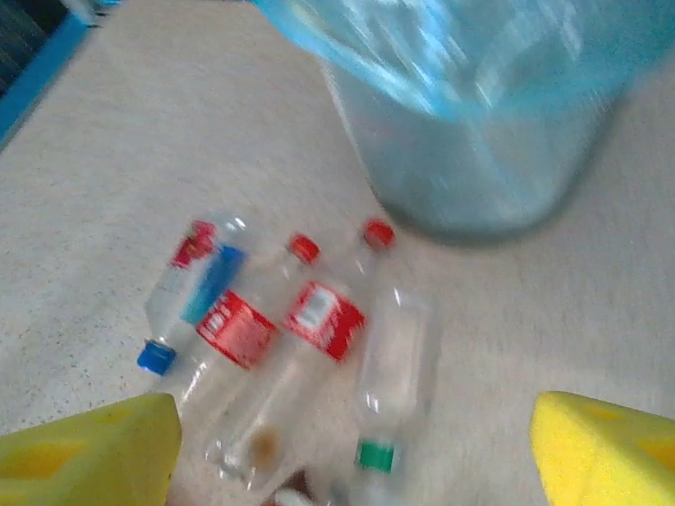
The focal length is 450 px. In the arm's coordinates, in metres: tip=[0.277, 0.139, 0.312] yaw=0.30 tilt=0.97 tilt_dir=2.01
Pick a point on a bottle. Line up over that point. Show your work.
Bottle: pixel (248, 444)
Going straight down, the gripper lands at: (426, 473)
Offset right in the picture ≈ -0.128 m
Offset up in the picture ≈ 0.019 m
Picture right, in the arm's axes = (cos(yaw), sin(yaw)) = (cos(0.30), sin(0.30)) = (0.955, 0.296)
Picture up, in the arm's axes = (-sin(yaw), cos(yaw)) = (-0.296, 0.955)
Move = offset right × picture right + offset up × picture up = -0.128 × (0.955, 0.296) + 0.019 × (-0.296, 0.955) = (-0.128, -0.020) m
New position = tip + move = (0.277, 0.139) + (-0.128, -0.020) = (0.149, 0.119) m
Length of the move = √((-0.128)² + (-0.020)²) = 0.130 m
Lined up already (within 0.02 m)? 0.130 ≥ 0.02, so no
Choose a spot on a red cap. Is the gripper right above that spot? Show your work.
Red cap: pixel (303, 246)
Going straight down, the gripper lands at: (426, 473)
Offset right in the picture ≈ -0.095 m
Offset up in the picture ≈ 0.190 m
Picture right, in the arm's axes = (cos(yaw), sin(yaw)) = (cos(0.30), sin(0.30)) = (0.955, 0.296)
Picture up, in the arm's axes = (-sin(yaw), cos(yaw)) = (-0.296, 0.955)
Move = offset right × picture right + offset up × picture up = -0.095 × (0.955, 0.296) + 0.190 × (-0.296, 0.955) = (-0.147, 0.153) m
New position = tip + move = (0.277, 0.139) + (-0.147, 0.153) = (0.130, 0.292) m
Length of the move = √((-0.147)² + 0.153²) = 0.212 m
Lined up (within 0.02 m)? 0.212 ≥ 0.02, so no
